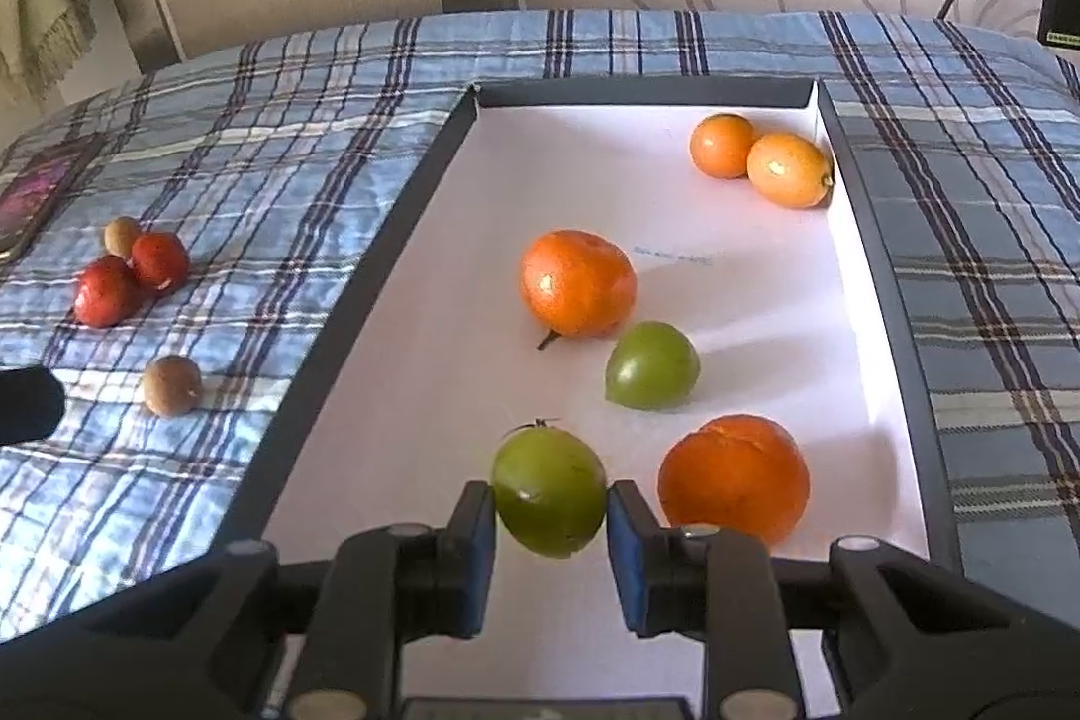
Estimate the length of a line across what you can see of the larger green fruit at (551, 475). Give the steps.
Actual size ~ 2.5 cm
Endpoints: (533, 551), (563, 431)
Size in pixels = sqrt((563 - 533)**2 + (551 - 431)**2) = 124 px
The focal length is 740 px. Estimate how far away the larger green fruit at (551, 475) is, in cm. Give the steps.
Distance = focal length * actual size / size in pixels = 740 * 2.5 / 124 = 14.9 cm
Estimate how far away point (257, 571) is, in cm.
7.9
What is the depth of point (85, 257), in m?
0.369
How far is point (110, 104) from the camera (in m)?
0.527
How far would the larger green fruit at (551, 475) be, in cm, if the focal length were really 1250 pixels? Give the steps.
Distance = focal length * actual size / size in pixels = 1250 * 2.5 / 124 = 25.2 cm
